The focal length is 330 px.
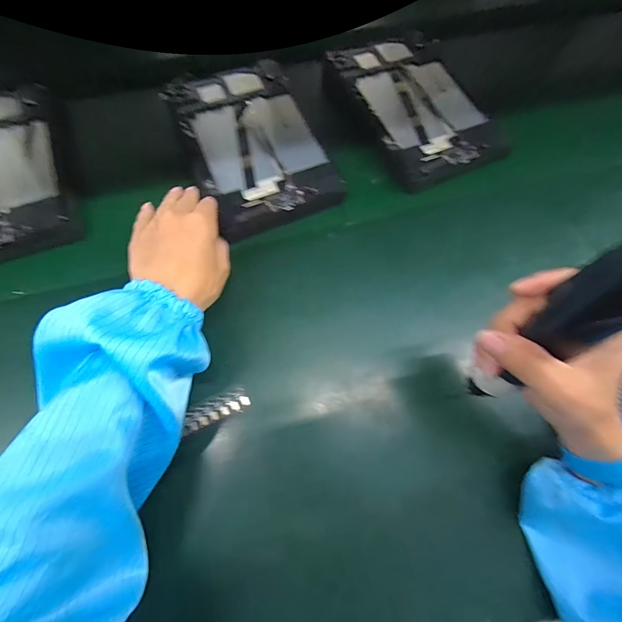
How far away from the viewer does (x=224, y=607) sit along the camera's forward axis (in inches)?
11.54

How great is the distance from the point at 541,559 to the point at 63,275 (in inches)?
20.76

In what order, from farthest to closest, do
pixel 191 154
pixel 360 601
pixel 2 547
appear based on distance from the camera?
1. pixel 191 154
2. pixel 360 601
3. pixel 2 547

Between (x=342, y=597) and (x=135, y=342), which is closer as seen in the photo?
(x=135, y=342)

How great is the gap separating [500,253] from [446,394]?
17.3 cm

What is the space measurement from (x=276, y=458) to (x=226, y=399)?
9.5 cm

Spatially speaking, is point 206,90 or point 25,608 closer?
point 25,608

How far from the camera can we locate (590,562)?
0.241 meters

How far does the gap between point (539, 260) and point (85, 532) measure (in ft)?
1.508

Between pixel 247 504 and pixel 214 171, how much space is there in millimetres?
360

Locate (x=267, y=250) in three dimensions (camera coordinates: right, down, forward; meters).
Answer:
(-0.046, -0.065, 0.353)

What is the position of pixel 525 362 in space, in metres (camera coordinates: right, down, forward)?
(0.127, 0.031, 0.194)

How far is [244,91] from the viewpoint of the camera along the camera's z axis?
1.382 ft

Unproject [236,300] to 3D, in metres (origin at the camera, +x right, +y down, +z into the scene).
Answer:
(-0.078, -0.011, 0.343)

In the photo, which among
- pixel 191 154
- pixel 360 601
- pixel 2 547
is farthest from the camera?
pixel 191 154

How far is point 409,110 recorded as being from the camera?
41.6cm

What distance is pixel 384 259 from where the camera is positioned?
0.360 meters

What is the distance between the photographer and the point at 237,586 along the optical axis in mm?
305

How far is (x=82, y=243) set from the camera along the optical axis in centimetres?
37.4

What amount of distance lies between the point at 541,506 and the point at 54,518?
12.64 inches

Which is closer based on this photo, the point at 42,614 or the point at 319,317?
the point at 42,614

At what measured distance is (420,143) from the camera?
1.296 ft

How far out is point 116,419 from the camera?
205 mm
